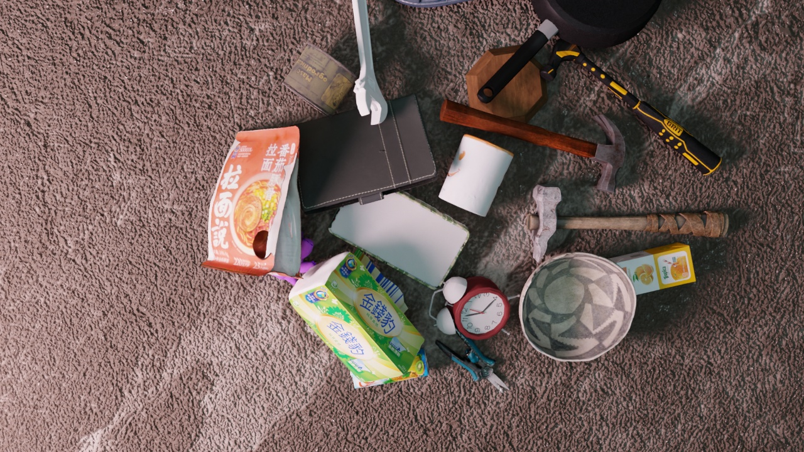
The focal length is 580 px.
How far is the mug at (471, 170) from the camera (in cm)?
88.7
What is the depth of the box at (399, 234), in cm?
91.6
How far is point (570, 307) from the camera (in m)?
0.87
